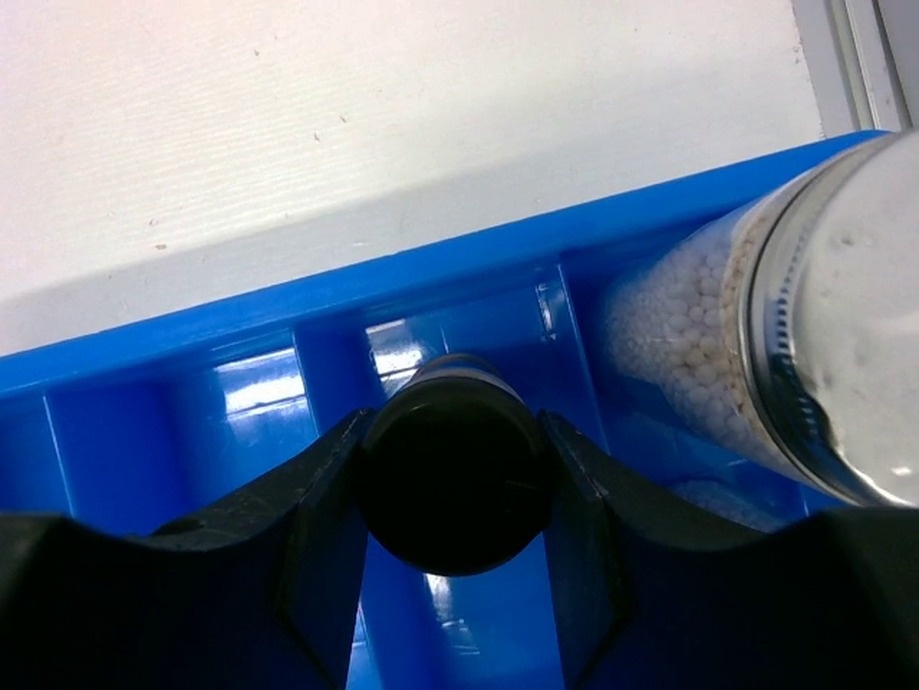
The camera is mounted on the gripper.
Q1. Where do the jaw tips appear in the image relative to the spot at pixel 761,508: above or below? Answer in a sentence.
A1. In the image, the jaw tips are above the spot at pixel 761,508.

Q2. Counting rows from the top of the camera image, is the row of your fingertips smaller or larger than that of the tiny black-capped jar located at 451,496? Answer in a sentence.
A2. The row number is smaller for the fingertips.

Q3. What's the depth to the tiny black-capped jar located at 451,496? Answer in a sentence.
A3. The camera is 11.5 cm from the tiny black-capped jar located at 451,496.

